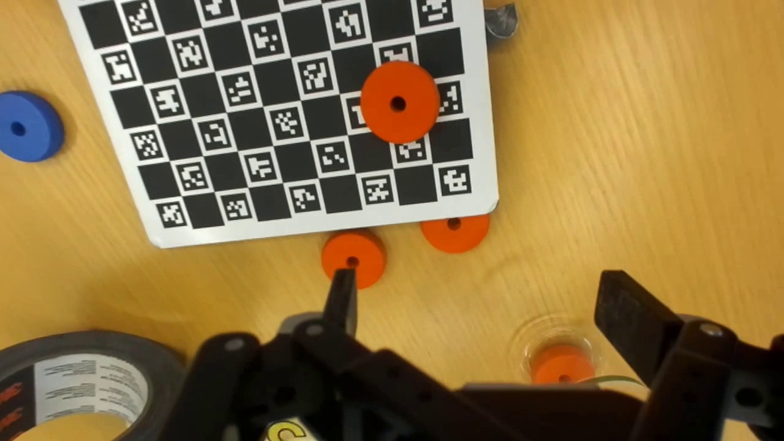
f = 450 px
Prompt: What's the grasp width for the orange disc near [401, 98]?
Response: 37 millimetres.

Prompt: camera to the orange disc near [401, 98] distance pls
Response: 212 millimetres.

Prompt: Checking: how far is the checkered board near [227, 77] from the orange disc near [401, 98]?
Response: 88 millimetres.

Prompt: Estimate depth: the checkered board.
Response: 223 millimetres.

